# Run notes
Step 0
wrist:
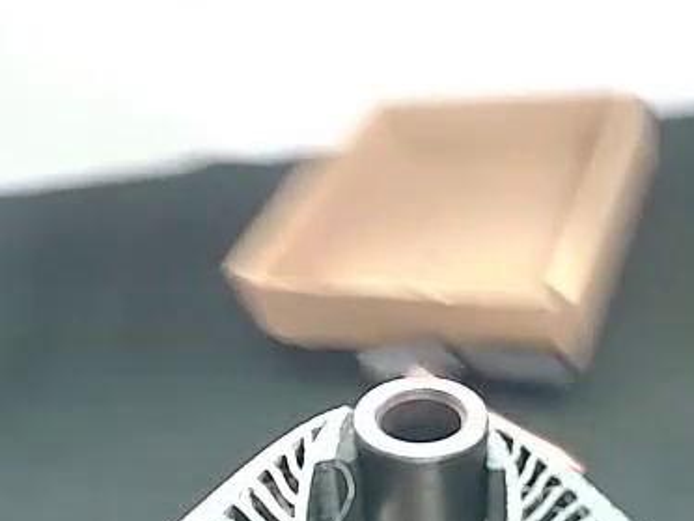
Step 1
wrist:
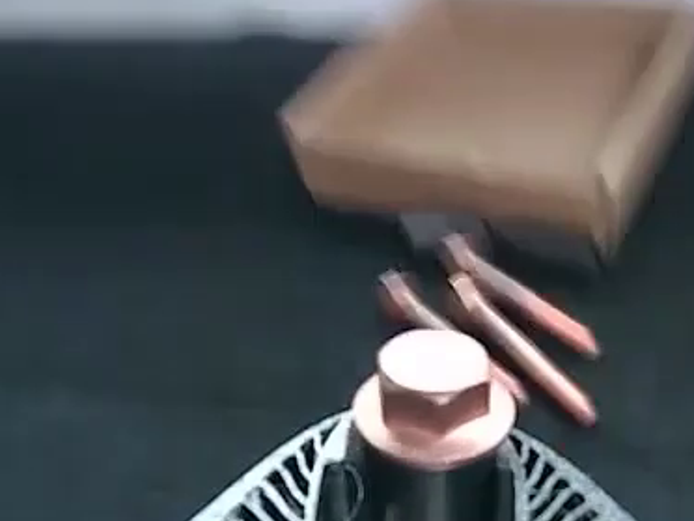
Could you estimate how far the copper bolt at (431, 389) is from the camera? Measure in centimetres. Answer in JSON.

{"estimate_cm": 11.2}

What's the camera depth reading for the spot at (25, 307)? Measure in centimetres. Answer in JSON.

{"estimate_cm": 44.0}

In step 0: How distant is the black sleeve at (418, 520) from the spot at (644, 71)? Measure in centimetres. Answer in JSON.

{"estimate_cm": 40.7}

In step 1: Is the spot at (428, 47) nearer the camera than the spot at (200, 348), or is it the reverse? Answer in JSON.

{"estimate": "spot at (200, 348)"}

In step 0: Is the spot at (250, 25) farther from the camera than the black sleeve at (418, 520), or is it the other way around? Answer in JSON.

{"estimate": "spot at (250, 25)"}

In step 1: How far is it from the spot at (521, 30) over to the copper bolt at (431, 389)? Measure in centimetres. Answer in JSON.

{"estimate_cm": 40.6}

